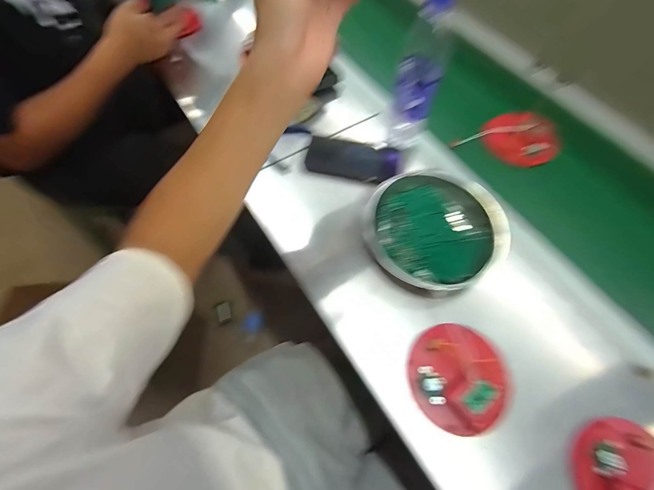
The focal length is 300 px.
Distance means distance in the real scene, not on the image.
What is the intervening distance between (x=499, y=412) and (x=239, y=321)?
3.196 feet

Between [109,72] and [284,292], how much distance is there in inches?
31.41

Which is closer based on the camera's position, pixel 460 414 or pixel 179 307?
pixel 179 307

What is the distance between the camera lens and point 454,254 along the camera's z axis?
16.75 inches

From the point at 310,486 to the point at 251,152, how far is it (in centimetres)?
43.2

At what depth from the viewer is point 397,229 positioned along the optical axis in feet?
1.459

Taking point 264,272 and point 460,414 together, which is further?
point 264,272

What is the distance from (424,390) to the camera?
0.350 meters

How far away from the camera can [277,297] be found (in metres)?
1.148

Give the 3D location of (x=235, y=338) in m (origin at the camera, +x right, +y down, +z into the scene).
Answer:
(-0.339, 0.350, 1.141)

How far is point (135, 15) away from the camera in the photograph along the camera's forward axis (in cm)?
56.1

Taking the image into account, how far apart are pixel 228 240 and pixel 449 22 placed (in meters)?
0.956

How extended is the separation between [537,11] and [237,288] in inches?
44.08

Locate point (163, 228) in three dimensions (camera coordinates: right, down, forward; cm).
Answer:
(-16.5, -1.7, 31.1)

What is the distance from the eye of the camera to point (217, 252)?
1.166 meters

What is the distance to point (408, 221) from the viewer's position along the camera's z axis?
0.449 meters

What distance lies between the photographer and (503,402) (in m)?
0.343

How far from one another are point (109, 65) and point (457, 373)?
787 mm

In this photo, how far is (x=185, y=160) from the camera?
1.012ft

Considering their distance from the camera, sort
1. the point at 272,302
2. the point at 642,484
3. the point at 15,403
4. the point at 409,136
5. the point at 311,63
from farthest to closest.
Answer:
the point at 272,302 > the point at 409,136 > the point at 642,484 > the point at 311,63 > the point at 15,403

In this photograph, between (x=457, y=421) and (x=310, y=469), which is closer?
(x=457, y=421)

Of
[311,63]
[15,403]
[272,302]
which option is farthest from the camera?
[272,302]

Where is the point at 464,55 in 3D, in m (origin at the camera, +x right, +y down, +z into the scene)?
(0.242, -0.334, 0.518)
